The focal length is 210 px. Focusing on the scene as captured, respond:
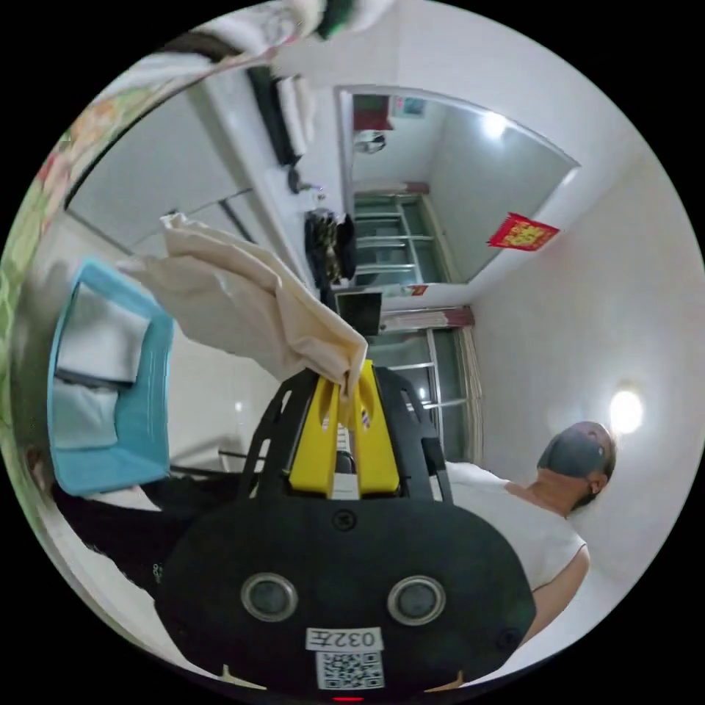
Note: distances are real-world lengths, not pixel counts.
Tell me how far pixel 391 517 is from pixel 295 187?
939 millimetres

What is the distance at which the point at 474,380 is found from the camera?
2.42 meters

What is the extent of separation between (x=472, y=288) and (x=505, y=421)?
1.56 meters

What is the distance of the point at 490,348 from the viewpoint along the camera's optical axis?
85.31 inches

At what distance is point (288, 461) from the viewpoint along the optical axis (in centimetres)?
6.6

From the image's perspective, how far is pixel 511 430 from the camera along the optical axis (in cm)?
181.6

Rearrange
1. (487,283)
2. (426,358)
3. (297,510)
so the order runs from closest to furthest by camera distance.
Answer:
(297,510) < (487,283) < (426,358)

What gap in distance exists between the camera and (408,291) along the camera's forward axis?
2065 millimetres

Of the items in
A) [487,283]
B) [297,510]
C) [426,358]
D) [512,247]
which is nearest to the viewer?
[297,510]

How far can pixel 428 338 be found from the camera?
266.1 centimetres

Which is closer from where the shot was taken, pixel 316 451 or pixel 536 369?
pixel 316 451

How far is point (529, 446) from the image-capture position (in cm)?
152.3

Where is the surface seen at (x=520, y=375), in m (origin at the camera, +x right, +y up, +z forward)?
(1.725, -0.166, 1.718)

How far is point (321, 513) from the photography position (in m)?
0.05

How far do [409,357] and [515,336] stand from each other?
4.519 feet

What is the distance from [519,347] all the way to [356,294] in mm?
1738

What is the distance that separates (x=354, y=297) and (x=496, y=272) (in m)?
1.46

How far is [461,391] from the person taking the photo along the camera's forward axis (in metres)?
2.62

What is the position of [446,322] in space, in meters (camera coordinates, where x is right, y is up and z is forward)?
(1.215, 0.479, 2.503)

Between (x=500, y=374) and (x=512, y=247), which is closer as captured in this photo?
(x=512, y=247)

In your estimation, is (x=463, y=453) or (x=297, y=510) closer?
(x=297, y=510)

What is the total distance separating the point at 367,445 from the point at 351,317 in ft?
6.83

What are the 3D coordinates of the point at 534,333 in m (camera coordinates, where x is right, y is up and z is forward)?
(1.709, 0.250, 1.484)
